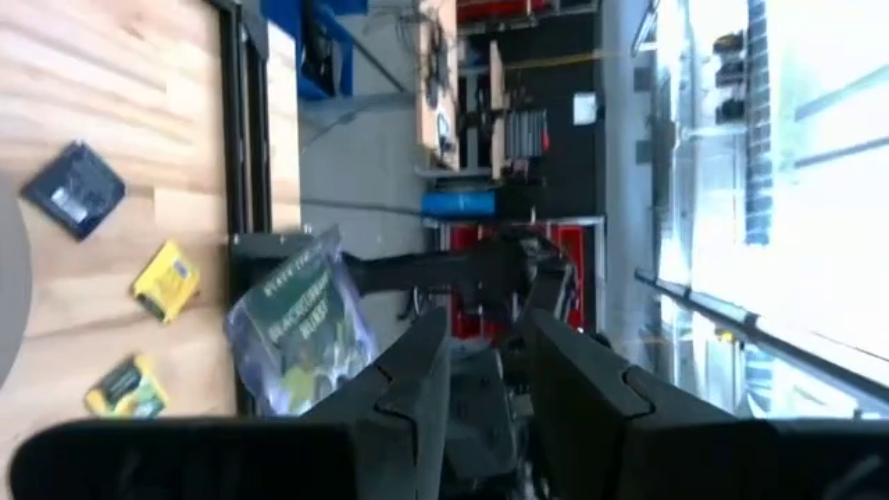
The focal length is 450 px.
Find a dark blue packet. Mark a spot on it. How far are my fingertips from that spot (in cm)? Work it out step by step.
Where the fingertips would meet: pixel (489, 332), depth: about 11.0 cm
Dark blue packet: pixel (78, 189), depth: about 41.3 cm
Ahead = object depth - fingertip depth = 41.3 - 11.0 = 30.3 cm
Right of the fingertips: about -35.3 cm
Down from the fingertips: about -7.9 cm
Distance = sqrt(ahead^2 + right^2 + down^2) = sqrt(30.3^2 + (-35.3)^2 + (-7.9)^2) = 47.2 cm
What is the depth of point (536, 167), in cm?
441.8
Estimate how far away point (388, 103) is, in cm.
220.0
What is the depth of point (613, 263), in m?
4.52
